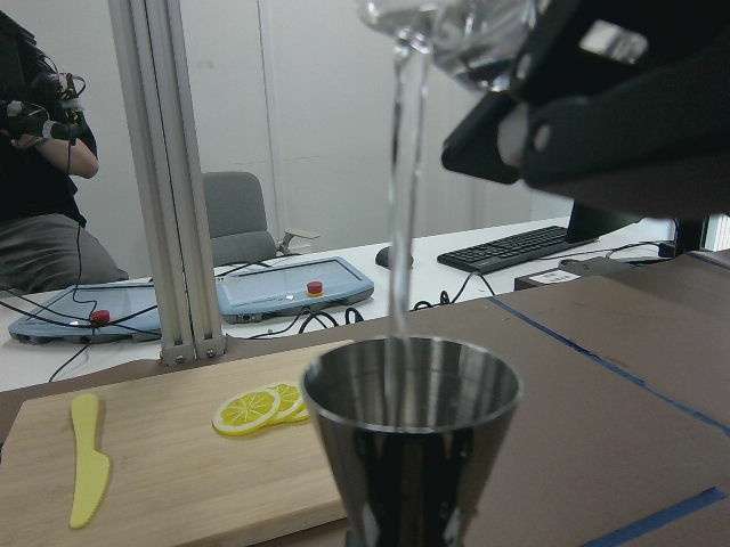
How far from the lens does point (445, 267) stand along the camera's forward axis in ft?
4.043

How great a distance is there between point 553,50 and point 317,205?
259.6cm

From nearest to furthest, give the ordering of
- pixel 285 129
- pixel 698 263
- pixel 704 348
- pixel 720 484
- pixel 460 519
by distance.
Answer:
pixel 460 519, pixel 720 484, pixel 704 348, pixel 698 263, pixel 285 129

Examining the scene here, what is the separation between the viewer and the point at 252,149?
245.3cm

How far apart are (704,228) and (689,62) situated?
111.8 centimetres

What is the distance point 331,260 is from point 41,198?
815 mm

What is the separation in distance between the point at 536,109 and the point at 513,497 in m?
0.349

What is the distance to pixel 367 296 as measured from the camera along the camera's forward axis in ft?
3.416

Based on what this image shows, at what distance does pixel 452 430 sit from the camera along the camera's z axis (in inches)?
6.56

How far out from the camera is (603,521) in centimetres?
35.8

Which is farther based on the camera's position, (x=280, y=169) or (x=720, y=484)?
(x=280, y=169)

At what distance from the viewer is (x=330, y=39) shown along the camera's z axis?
2.444m

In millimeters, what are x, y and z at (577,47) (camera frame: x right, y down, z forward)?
(40, -43, 100)

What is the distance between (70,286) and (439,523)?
123.8 cm

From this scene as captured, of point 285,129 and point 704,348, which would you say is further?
point 285,129

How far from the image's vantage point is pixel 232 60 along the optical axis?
2304 mm

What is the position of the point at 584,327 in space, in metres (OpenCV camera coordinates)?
(0.269, 0.063, 0.651)

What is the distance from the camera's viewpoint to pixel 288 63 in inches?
94.46

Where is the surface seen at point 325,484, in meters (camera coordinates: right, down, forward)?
(-0.028, 0.148, 0.376)

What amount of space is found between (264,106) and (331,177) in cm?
46.5

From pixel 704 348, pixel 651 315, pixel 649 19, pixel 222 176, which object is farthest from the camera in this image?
pixel 222 176

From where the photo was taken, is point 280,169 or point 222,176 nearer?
point 222,176

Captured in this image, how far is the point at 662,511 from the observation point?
14.36 inches
